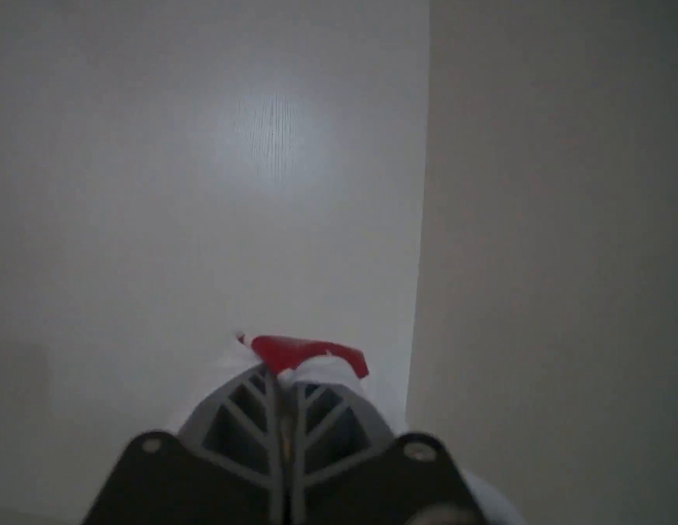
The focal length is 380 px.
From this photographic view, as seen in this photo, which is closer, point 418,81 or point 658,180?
point 658,180

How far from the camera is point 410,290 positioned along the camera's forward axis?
1.587ft

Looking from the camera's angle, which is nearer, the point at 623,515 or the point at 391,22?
the point at 623,515

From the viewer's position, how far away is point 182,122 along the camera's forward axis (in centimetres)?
41.7

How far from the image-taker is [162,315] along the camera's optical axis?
1.419ft

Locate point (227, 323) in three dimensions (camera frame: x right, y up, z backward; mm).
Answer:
(-134, -74, -447)

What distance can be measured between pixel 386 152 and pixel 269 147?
0.141 metres

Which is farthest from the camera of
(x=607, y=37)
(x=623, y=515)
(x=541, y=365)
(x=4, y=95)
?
(x=4, y=95)

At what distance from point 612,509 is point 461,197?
0.292m

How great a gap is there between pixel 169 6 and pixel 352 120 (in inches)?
10.23

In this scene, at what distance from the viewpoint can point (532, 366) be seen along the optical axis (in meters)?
0.284

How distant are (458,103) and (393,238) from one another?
0.168 m

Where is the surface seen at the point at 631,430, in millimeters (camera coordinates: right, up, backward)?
(166, -93, -195)

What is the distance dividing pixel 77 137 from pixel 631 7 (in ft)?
1.724

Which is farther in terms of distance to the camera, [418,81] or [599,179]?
[418,81]

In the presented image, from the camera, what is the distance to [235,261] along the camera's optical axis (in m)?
0.443

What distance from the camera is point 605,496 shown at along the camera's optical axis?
0.664 ft

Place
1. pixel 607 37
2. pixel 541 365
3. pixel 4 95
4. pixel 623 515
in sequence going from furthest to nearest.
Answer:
pixel 4 95
pixel 541 365
pixel 607 37
pixel 623 515

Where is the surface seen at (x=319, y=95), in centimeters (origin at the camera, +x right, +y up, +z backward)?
(-2.0, 19.9, -44.2)

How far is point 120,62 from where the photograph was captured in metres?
0.397

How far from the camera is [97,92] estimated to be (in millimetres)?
395

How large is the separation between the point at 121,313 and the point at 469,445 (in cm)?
40.8

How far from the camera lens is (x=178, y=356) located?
44.0cm
